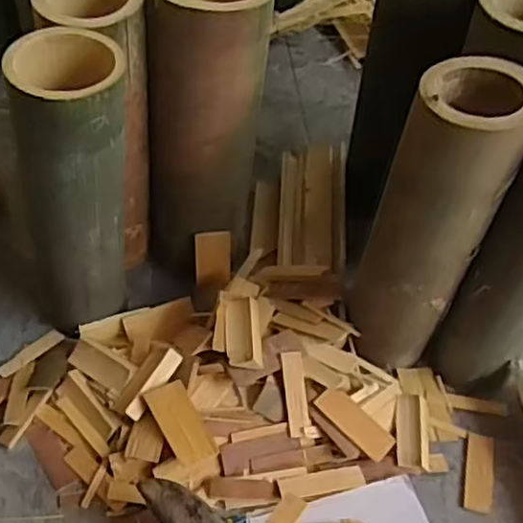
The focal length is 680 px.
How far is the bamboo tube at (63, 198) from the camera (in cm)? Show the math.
Edge pixels: (59, 26), (103, 318)
True span ≈ 24.8 cm
Apparent span = √((103 - 59)² + (318 - 26)²) = 295 px
Distance from the camera = focal length · true span / apparent span = 680 · 24.8 / 295 = 57.2 cm
